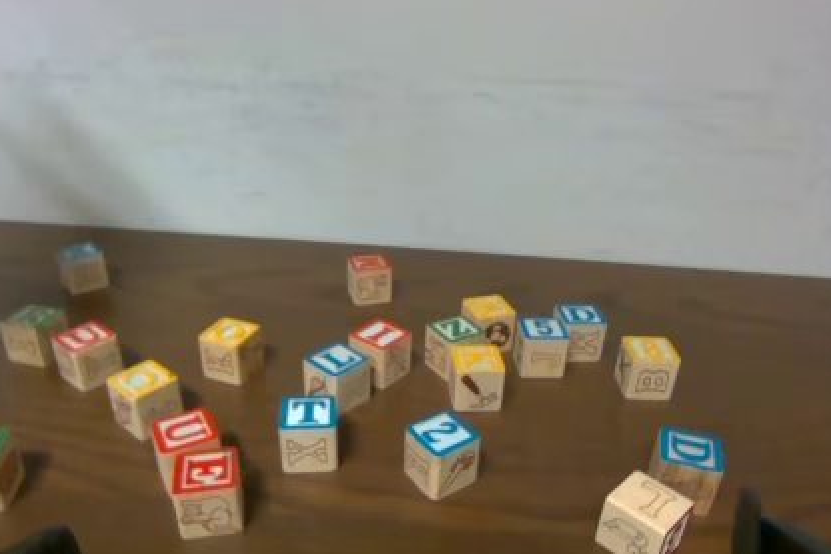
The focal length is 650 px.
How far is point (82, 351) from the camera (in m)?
0.399
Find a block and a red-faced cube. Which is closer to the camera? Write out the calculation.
Block: at (442, 441), depth ≈ 33.3 cm
Red-faced cube: at (380, 341), depth ≈ 41.5 cm
Compare the depths: 33.3 < 41.5
Answer: block
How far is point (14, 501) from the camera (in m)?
0.332
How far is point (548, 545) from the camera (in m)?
0.316
